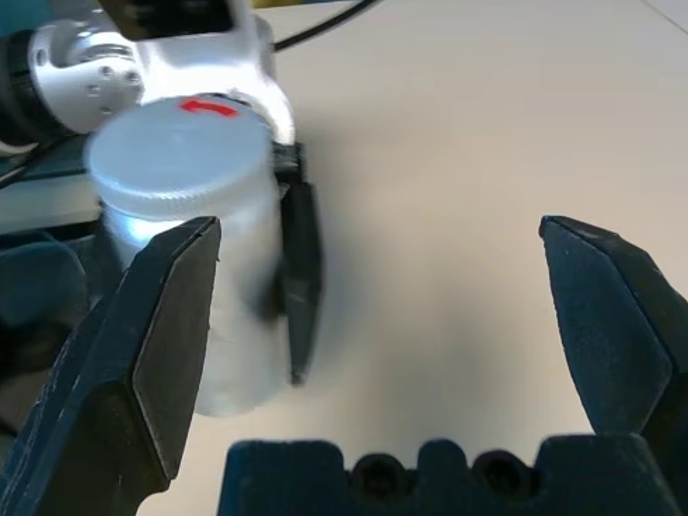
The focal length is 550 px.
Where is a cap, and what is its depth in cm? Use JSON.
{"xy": [174, 159], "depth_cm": 15.7}
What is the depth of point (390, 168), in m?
0.460
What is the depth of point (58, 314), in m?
1.253
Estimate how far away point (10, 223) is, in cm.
124.6
